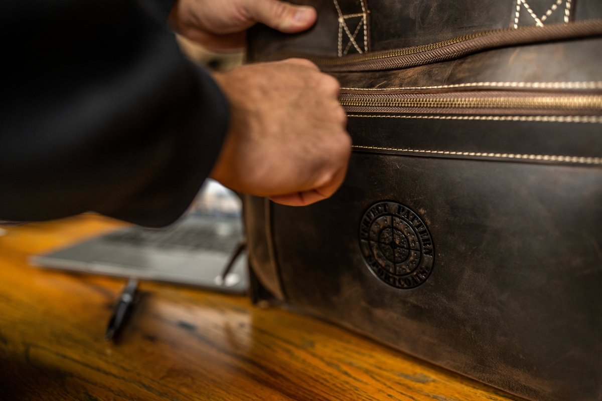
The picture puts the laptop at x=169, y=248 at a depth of 0.766m.
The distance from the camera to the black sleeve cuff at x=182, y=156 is 0.406m.
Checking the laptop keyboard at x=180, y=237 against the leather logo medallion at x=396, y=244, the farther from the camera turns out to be the laptop keyboard.
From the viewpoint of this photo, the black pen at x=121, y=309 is 0.592m away.
